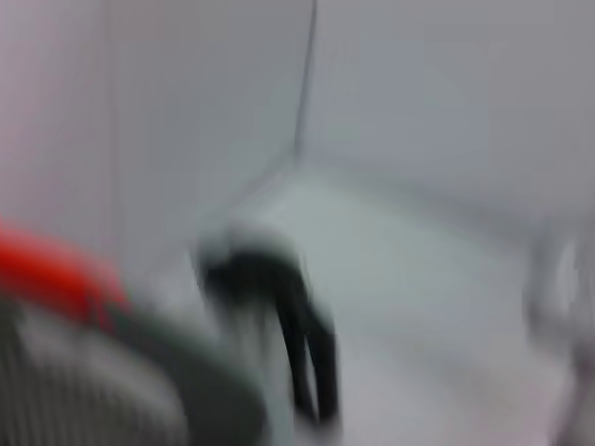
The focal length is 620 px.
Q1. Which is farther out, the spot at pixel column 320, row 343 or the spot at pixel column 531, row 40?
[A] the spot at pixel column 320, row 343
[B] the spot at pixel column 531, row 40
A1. [B] the spot at pixel column 531, row 40

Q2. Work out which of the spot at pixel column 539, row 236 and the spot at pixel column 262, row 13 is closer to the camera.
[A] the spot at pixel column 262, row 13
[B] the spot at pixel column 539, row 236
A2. [A] the spot at pixel column 262, row 13

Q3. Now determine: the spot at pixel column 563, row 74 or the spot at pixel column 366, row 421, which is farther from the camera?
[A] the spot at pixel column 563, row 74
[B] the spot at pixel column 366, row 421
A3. [A] the spot at pixel column 563, row 74

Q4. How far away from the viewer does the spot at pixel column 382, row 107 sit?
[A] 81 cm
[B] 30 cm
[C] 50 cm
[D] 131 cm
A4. [A] 81 cm

